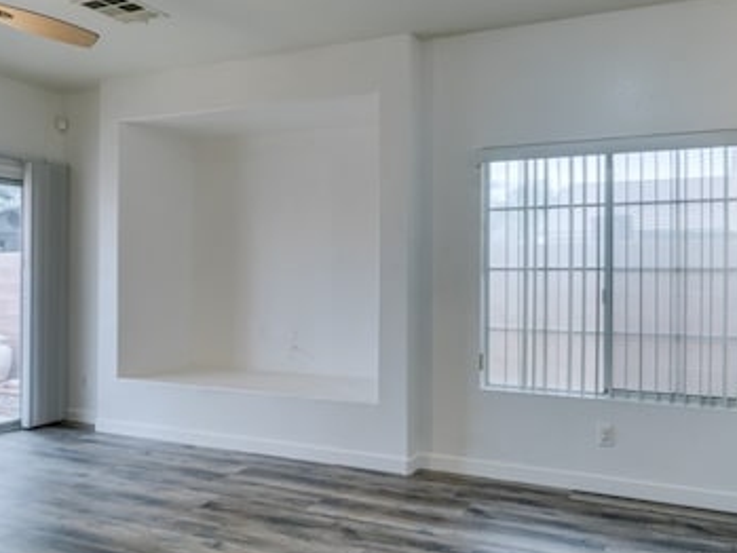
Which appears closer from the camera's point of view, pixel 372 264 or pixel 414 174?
pixel 414 174

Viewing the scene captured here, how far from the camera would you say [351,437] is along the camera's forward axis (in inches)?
166

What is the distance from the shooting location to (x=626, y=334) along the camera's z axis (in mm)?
3433

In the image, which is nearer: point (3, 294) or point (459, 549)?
point (459, 549)

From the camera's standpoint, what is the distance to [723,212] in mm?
3129

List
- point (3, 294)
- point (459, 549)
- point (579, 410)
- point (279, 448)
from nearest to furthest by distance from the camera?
point (459, 549) → point (579, 410) → point (279, 448) → point (3, 294)

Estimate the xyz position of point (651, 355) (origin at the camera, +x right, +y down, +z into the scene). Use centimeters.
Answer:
(174, 49, 335)

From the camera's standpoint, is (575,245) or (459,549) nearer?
(459,549)

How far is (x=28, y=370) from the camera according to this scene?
5600 mm

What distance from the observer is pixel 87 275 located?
227 inches

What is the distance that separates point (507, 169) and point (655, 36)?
121 centimetres

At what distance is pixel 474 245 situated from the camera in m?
3.92

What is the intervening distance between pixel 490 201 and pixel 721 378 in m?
1.81

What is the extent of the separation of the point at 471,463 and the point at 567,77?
2.65 meters

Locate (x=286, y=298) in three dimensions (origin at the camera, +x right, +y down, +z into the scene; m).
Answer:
(-0.70, 0.19, 5.41)

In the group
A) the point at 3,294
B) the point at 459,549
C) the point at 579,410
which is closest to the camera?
the point at 459,549

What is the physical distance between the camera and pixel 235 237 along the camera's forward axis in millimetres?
5671

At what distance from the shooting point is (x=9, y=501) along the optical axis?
3.89 meters

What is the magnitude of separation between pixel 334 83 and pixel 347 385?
241 cm

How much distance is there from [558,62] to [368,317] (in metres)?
2.52

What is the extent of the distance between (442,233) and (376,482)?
1.73 meters

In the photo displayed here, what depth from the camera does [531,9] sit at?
3444 millimetres

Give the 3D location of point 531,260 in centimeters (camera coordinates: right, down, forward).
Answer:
(110, -11, 375)
